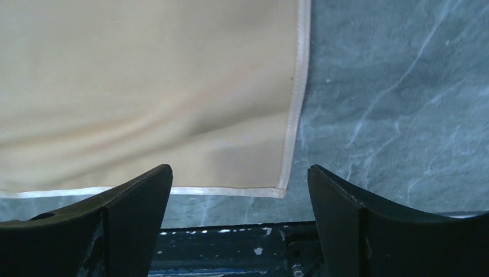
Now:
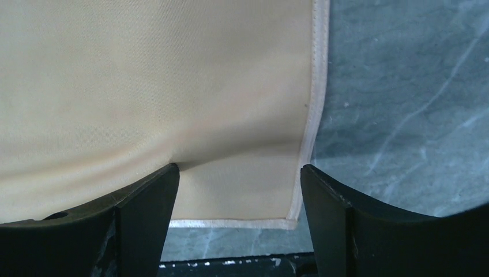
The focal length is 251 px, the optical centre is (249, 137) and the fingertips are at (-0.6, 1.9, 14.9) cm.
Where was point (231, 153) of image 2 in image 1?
[228, 123]
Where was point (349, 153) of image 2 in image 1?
[331, 126]
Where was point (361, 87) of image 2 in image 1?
[341, 65]
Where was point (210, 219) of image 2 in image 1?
[208, 186]
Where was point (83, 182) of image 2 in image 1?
[96, 147]
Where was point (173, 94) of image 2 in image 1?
[178, 68]
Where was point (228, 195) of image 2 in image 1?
[224, 164]
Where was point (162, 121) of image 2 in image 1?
[168, 93]
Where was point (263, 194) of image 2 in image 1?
[255, 163]
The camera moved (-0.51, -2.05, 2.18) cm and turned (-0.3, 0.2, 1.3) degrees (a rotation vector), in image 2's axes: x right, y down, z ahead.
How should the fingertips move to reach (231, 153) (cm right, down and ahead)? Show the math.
In image 1: (228, 123)
Lens distortion: small
With the camera's turn undone = (228, 123) rotated by (0.3, -0.2, -1.3) degrees = (227, 122)
Shift in y = 122 − 153 = -31 px
Pixels from centre = 122 − 137 = -15 px
Depth = (focal length × move down − pixels from centre × move ahead) ÷ shift = (251 × (-2.05) − (-15) × 2.18) ÷ (-31) = (-514.55 − (-32.7)) ÷ (-31) = -481.85 ÷ (-31) = 15.5 cm
Right of the camera = (x − centre x) × depth ÷ focal length = (231 − 249) × 15.5 ÷ 251 = -1.1 cm
Down from the camera = (y − centre y) × depth ÷ focal length = (153 − 137) × 15.5 ÷ 251 = 1.0 cm
Offset = (right, down, depth) − fingertips = (-1.1, 1.0, 15.5) − (-0.6, 1.9, 14.9) = (-0.5, -0.9, 0.6) cm
Would closing now pinch that exact spot? maybe
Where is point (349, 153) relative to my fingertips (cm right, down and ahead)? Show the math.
In image 1: (331, 126)
Lens distortion: small
With the camera's turn undone = (331, 126) rotated by (0.3, -0.2, -1.3) degrees = (330, 123)
Shift in y = 123 − 153 = -30 px
Pixels from centre = 123 − 137 = -14 px
Depth = (focal length × move down − pixels from centre × move ahead) ÷ shift = (251 × (-2.05) − (-14) × 2.18) ÷ (-30) = (-514.55 − (-30.52)) ÷ (-30) = -484.03 ÷ (-30) = 16.1 cm
Right of the camera = (x − centre x) × depth ÷ focal length = (349 − 249) × 16.1 ÷ 251 = 6.4 cm
Down from the camera = (y − centre y) × depth ÷ focal length = (153 − 137) × 16.1 ÷ 251 = 1.0 cm
Offset = (right, down, depth) − fingertips = (6.4, 1.0, 16.1) − (-0.6, 1.9, 14.9) = (7.0, -0.9, 1.2) cm
Would closing now pinch that exact spot? no
